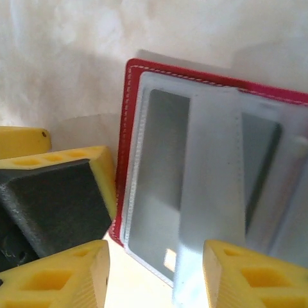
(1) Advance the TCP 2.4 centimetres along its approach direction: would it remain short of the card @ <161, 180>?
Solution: Yes
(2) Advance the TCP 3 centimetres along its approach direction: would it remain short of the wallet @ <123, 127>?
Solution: Yes
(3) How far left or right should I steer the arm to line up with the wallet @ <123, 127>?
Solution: Around 1.7 centimetres left.
